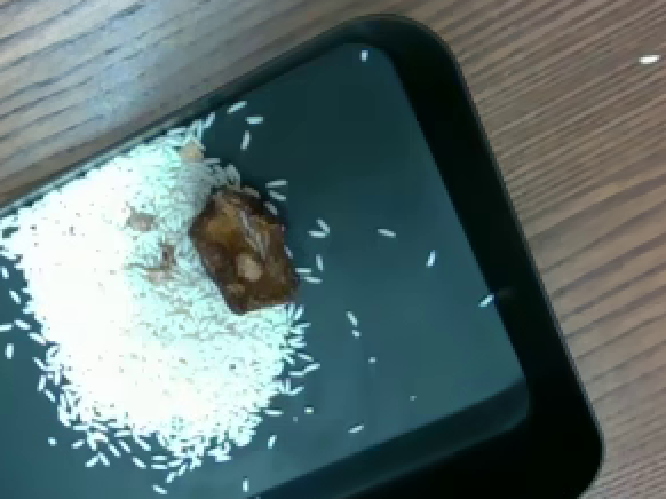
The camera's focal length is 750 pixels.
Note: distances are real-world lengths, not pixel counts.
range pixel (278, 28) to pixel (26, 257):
121 mm
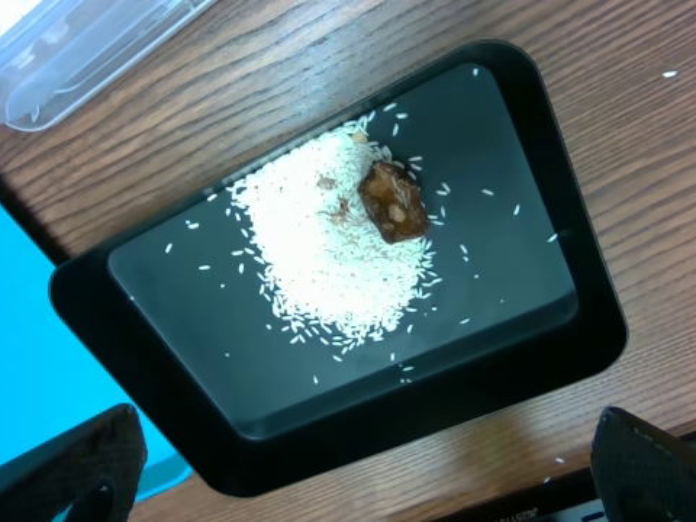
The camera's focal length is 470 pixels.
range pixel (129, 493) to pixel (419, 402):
228 mm
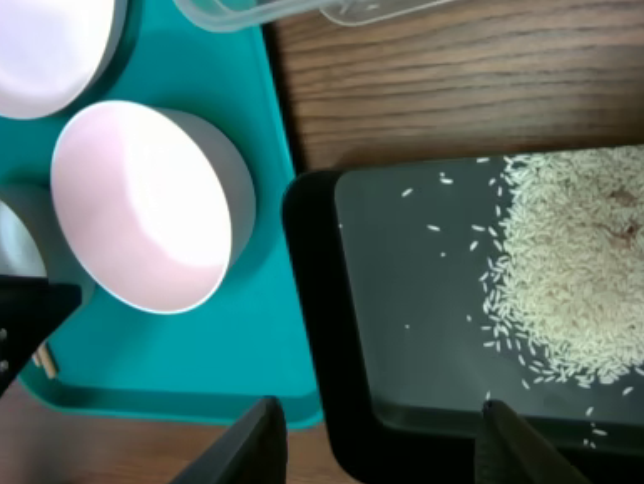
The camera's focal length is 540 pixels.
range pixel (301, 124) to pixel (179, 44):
85 mm
